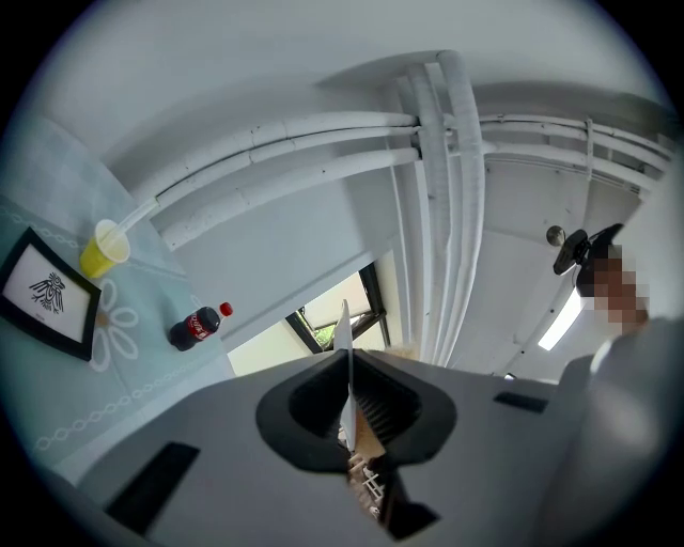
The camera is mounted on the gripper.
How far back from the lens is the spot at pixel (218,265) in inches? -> 25.0
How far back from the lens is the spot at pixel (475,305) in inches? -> 86.8
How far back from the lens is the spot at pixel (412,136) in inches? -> 29.9
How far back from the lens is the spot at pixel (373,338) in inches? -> 82.8
